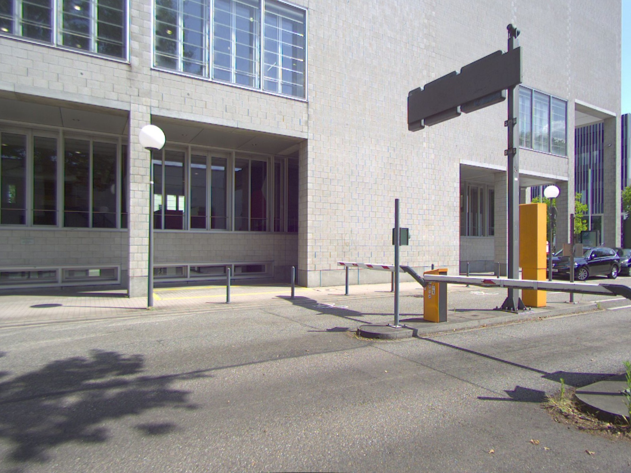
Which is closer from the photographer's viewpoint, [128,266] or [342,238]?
[128,266]

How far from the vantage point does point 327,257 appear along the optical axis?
13.3m

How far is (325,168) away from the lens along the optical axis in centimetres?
1332

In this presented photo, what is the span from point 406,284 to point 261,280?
5140 millimetres

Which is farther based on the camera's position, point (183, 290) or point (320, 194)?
point (320, 194)

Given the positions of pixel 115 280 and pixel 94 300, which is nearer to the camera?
pixel 94 300

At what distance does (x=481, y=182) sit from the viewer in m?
22.1

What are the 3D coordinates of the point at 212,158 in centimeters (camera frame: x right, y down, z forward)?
(-456, -333, 1709)

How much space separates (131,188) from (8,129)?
183 inches

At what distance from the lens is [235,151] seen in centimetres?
1483

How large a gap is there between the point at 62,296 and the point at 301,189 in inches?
294

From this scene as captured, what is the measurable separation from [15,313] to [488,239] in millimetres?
21449

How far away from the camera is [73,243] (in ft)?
38.2

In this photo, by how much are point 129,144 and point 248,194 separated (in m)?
7.85

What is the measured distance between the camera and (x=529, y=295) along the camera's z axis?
879 cm

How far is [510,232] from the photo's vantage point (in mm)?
8243

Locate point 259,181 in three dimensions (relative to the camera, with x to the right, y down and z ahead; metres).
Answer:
(-2.60, -2.42, 17.79)

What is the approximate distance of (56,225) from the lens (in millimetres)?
11401

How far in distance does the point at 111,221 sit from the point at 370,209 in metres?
9.36

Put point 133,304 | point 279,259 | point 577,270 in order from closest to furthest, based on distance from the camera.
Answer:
point 133,304
point 279,259
point 577,270

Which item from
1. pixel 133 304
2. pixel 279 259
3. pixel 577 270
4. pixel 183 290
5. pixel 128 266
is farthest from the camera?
pixel 577 270

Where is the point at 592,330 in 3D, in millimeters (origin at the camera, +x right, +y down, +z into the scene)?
(4703, 1544, 6703)

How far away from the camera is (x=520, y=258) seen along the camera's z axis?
8.96 meters
